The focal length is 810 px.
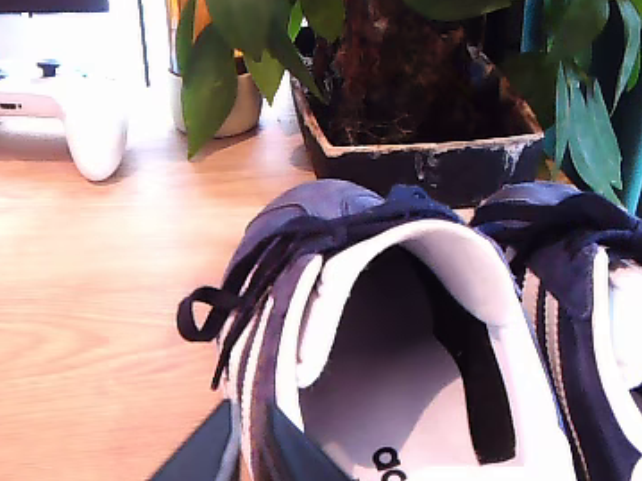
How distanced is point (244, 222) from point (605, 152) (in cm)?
22.6

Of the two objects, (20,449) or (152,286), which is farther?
(152,286)

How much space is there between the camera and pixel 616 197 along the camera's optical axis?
52.0 centimetres

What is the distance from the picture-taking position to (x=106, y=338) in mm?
359

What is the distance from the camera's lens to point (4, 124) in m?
0.568

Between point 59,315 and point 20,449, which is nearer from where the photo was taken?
point 20,449

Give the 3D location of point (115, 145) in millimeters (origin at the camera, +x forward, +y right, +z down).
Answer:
(488, -125, -58)

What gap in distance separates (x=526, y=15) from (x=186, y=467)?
0.455 metres

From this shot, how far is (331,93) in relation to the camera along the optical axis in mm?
498

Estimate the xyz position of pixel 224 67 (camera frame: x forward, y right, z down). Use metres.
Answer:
(0.495, -0.059, -0.106)

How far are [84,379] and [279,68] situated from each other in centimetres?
23.7

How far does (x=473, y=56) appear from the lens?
0.525 metres

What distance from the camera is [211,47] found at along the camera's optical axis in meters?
0.488

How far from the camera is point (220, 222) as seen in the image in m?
0.451

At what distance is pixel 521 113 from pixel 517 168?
0.039m

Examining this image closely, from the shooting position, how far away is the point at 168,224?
0.448 m

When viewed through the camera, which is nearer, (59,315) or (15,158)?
(59,315)

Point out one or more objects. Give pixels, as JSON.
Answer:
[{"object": "blue shoes", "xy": [439, 376]}]
